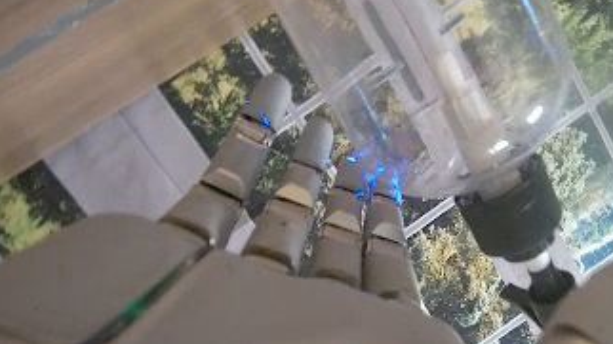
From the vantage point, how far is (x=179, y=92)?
0.544 meters

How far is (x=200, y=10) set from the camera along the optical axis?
372 millimetres

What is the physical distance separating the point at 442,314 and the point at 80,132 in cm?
49.0

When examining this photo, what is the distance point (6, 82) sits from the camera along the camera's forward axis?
308mm

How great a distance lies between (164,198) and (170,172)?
3.2 centimetres

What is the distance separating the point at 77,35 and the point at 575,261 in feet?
1.948

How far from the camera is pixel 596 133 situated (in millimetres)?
502

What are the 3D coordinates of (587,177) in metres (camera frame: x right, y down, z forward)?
(0.380, 0.007, 0.512)

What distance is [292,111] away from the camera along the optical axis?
0.536 meters

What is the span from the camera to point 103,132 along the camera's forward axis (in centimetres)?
56.0

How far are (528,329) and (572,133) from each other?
10.47 inches

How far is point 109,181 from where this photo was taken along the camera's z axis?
57.1cm

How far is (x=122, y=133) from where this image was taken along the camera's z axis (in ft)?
1.832

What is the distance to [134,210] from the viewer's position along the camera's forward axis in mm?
572

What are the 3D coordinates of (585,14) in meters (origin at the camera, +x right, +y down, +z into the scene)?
(0.353, -0.187, 0.482)

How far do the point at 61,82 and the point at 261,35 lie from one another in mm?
225

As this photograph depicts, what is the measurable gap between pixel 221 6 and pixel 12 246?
40.0cm

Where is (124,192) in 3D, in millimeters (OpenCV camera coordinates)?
(-208, 24, 571)
